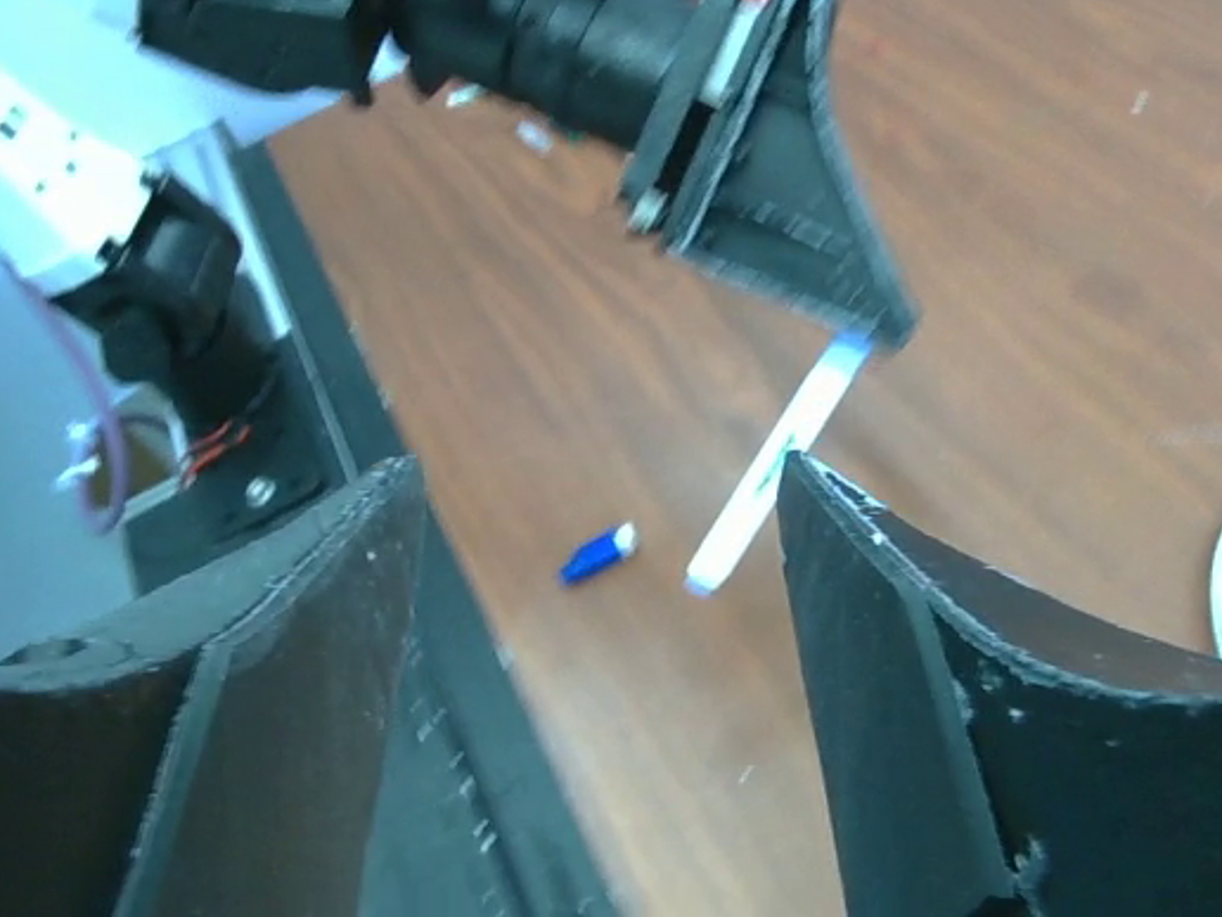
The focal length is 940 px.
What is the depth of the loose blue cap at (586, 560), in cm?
46.5
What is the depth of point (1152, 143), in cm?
55.0
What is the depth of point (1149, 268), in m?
0.498
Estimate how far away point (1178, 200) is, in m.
0.521
